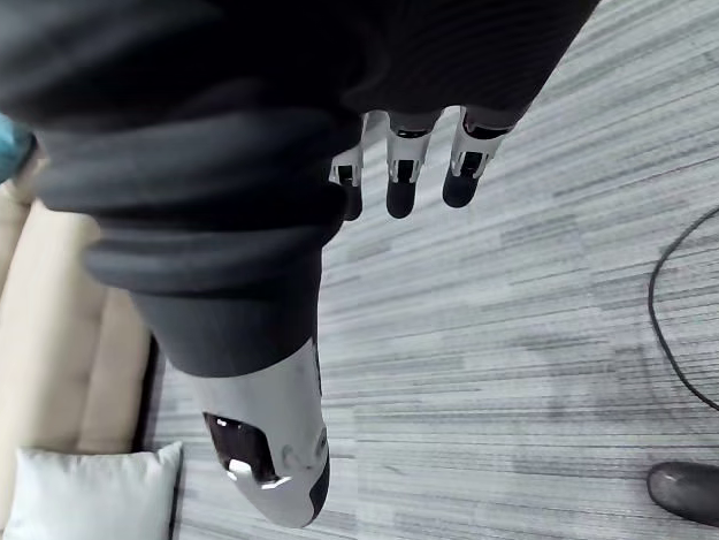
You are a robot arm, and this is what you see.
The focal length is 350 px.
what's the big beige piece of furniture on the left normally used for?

sitting or lounging on

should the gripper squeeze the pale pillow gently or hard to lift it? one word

gently

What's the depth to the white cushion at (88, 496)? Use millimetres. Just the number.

847

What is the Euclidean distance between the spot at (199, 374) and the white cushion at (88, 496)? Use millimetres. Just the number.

1182

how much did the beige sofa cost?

can't tell from the photo

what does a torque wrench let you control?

how tight a bolt gets

